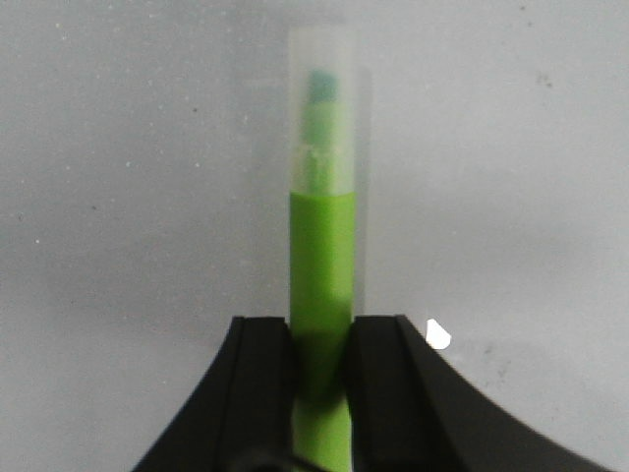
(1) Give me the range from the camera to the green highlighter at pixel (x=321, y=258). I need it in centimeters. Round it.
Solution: 10 cm
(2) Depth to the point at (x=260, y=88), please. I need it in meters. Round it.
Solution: 0.12 m
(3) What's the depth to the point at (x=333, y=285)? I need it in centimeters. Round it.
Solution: 11 cm
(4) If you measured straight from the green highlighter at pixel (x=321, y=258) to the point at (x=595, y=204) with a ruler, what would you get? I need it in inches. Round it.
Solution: 3 in
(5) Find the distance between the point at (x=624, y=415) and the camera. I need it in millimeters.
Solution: 132 mm
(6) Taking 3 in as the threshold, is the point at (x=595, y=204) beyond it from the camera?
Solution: yes
